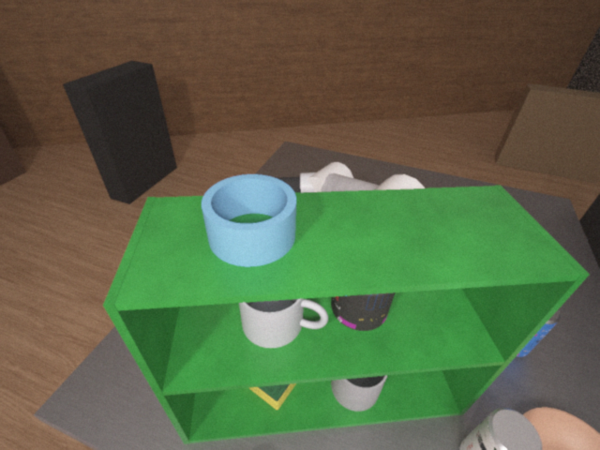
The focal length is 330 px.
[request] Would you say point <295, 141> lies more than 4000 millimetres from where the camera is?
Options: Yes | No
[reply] No
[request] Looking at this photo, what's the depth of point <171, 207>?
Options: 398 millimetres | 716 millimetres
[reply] 398 millimetres
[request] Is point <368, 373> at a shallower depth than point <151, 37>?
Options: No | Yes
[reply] Yes
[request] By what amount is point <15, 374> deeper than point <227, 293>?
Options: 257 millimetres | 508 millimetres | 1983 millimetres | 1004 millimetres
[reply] 1004 millimetres
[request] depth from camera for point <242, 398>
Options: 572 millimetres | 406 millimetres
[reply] 572 millimetres
